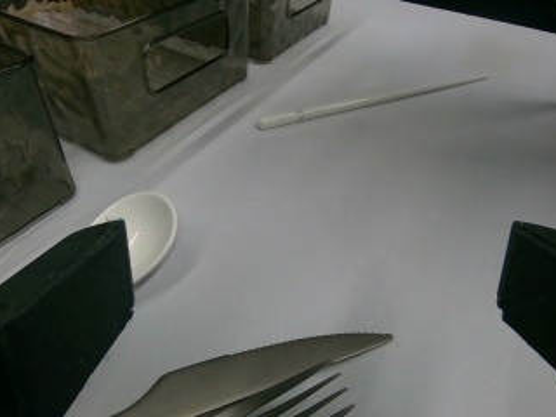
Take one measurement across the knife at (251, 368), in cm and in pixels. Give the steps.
Actual size ≈ 1.6 cm
Edges: (246, 351), (258, 391)
Apparent size = √((258 - 246)² + (391 - 351)²) = 42 px
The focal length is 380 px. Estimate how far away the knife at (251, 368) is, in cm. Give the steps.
Distance from the camera = focal length · actual size / apparent size = 380 · 1.6 / 42 = 14.5 cm
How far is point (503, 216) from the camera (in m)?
0.230
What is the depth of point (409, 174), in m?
0.251
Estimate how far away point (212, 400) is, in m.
0.142
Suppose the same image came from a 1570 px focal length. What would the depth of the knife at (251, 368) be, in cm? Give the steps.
Distance from the camera = focal length · actual size / apparent size = 1570 · 1.6 / 42 = 59.8 cm
